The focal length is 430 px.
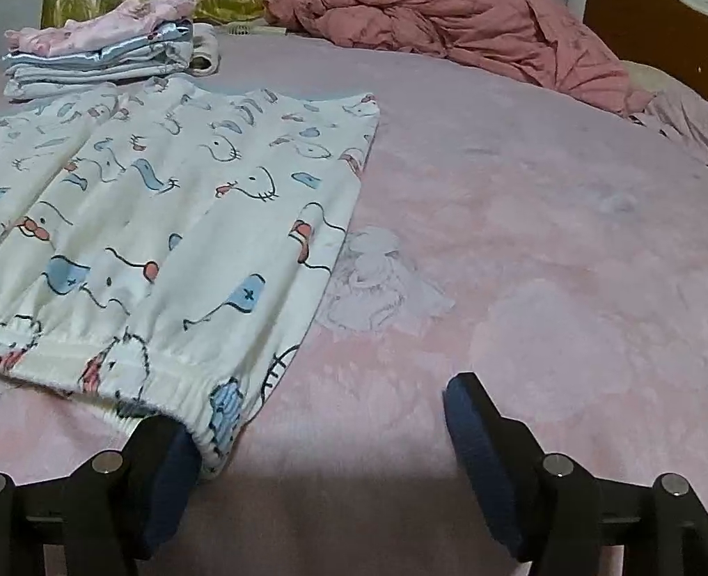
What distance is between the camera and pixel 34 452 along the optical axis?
9.1 cm

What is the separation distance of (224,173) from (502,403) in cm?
19.2

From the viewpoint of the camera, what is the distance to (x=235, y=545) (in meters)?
0.085

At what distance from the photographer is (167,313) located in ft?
0.435

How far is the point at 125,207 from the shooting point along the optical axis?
191 millimetres

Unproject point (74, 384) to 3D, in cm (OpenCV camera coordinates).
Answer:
(-7.9, 2.9, 10.2)

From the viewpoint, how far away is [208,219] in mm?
183

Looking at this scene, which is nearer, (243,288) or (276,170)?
(243,288)

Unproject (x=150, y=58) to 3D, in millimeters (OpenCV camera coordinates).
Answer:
(-269, -304, 465)

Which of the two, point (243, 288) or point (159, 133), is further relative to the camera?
point (159, 133)

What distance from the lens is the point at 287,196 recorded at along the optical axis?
210 millimetres

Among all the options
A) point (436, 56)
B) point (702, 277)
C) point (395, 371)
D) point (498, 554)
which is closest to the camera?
point (498, 554)

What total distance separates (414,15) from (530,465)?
105.7cm

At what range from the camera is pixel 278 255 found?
166mm

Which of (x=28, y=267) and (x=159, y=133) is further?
(x=159, y=133)

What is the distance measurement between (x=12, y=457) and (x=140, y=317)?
0.064 m

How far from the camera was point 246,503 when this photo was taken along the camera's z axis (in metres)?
0.094

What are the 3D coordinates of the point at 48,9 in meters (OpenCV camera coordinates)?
(-0.905, -0.823, 0.830)

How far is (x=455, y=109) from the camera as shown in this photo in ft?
1.509

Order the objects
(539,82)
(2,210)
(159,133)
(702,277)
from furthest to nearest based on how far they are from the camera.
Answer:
(539,82) > (159,133) > (702,277) > (2,210)

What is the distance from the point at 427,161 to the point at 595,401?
0.699 ft

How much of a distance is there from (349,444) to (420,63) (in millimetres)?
810

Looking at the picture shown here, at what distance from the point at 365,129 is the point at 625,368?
278 millimetres
